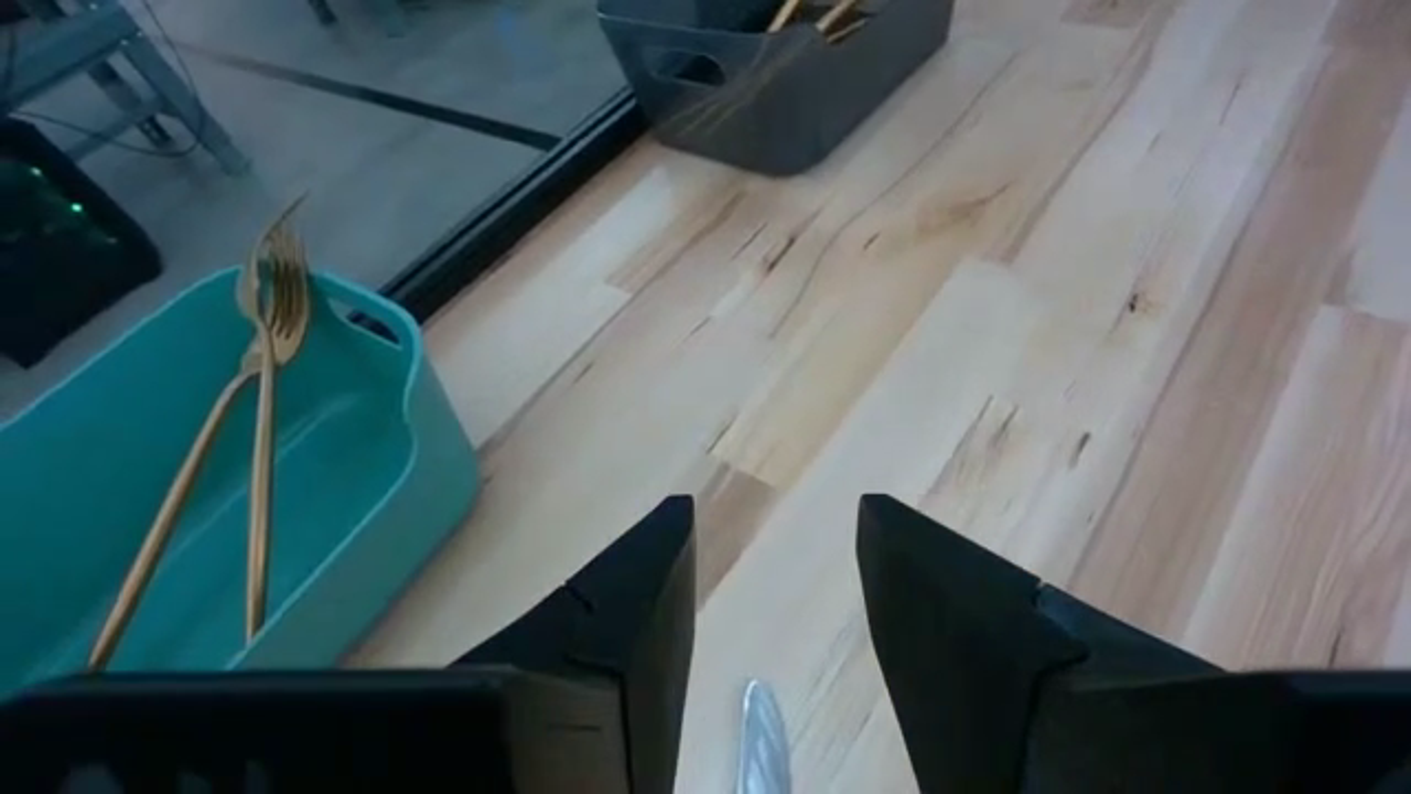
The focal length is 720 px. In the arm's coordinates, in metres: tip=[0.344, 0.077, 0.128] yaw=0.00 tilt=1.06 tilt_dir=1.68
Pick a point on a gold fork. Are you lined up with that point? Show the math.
Gold fork: pixel (281, 334)
Where the gripper would land if lowered straight down: (833, 760)
Gap right in the image ≈ -0.205 m
Gap up in the image ≈ 0.153 m
Image right, in the arm's axes = (cos(yaw), sin(yaw)) = (cos(0.00), sin(0.00)) = (1.000, 0.000)
Image up, in the arm's axes = (-sin(yaw), cos(yaw)) = (0.000, 1.000)
Move = gap right · image right + gap up · image up = -0.205 · (1.000, 0.000) + 0.153 · (0.000, 1.000) = (-0.205, 0.153) m
Goal = tip + move = (0.344, 0.077) + (-0.205, 0.153) = (0.139, 0.230) m
Distance to move = √((-0.205)² + 0.153²) = 0.256 m
Lined up (within 0.02 m)? 0.256 ≥ 0.02, so no
